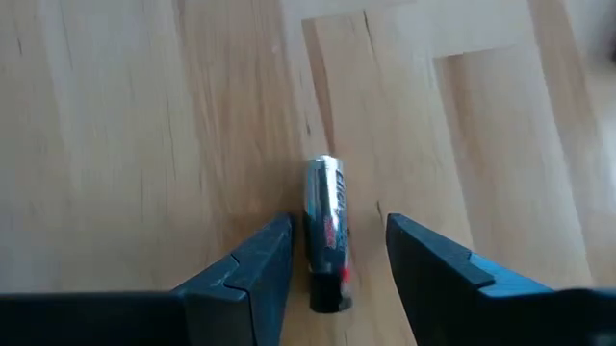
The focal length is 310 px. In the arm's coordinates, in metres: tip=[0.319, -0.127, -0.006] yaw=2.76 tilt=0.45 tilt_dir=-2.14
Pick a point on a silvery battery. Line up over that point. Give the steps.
Silvery battery: pixel (326, 231)
Spot straight below the gripper: (343, 225)
Error right in the picture ≈ -0.007 m
Error up in the picture ≈ -0.002 m
Picture right, in the arm's axes = (cos(yaw), sin(yaw)) = (cos(2.76), sin(2.76)) = (-0.928, 0.372)
Picture up, in the arm's axes = (-sin(yaw), cos(yaw)) = (-0.372, -0.928)
Move = error right · picture right + error up · picture up = -0.007 · (-0.928, 0.372) + (-0.002) · (-0.372, -0.928) = (0.007, -0.001) m
Target = tip + move = (0.319, -0.127) + (0.007, -0.001) = (0.326, -0.128) m
Length of the move = √(0.007² + (-0.001)²) = 0.007 m
Lined up to begin with (within 0.02 m)? 0.007 < 0.02, so yes
